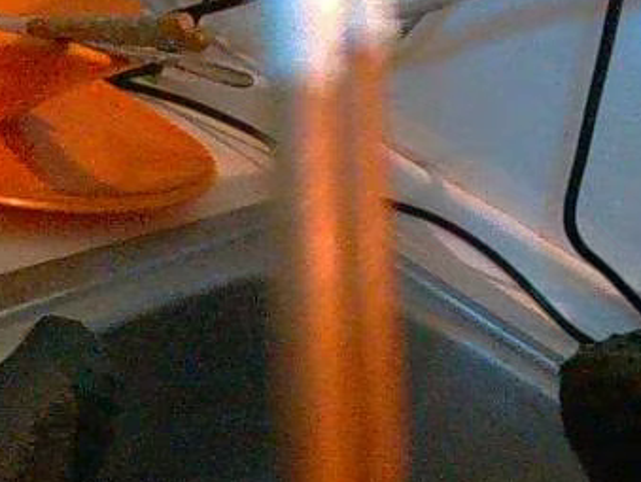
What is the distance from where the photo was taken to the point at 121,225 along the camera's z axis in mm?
313

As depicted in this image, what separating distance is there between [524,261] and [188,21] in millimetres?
296

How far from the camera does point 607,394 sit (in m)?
0.092

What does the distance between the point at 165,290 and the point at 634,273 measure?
288 millimetres

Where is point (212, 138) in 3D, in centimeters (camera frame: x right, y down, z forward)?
(-6.4, -5.9, 44.6)

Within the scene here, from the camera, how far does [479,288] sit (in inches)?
17.43

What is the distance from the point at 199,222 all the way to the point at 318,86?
0.931 ft

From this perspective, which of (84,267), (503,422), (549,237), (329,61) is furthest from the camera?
(549,237)

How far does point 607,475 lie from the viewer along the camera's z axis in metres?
0.091

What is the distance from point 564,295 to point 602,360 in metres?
0.372

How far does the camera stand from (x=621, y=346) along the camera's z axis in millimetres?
95

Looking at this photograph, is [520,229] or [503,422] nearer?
[503,422]

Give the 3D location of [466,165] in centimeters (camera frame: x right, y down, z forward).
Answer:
(8.9, -4.6, 47.7)

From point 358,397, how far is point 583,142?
1.052ft

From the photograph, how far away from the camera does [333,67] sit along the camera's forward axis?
0.248 ft

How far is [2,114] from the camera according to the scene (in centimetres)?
31.6

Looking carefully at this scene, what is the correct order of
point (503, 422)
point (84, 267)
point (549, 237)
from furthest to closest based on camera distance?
1. point (549, 237)
2. point (503, 422)
3. point (84, 267)

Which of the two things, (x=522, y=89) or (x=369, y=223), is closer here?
(x=369, y=223)

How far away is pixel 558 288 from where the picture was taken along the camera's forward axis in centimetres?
45.2

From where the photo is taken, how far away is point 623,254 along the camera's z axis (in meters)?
0.449

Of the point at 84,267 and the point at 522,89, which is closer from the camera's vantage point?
the point at 84,267

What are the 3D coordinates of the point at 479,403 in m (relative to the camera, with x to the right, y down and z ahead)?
(0.081, 0.084, 0.389)

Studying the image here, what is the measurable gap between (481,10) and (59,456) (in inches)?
16.54
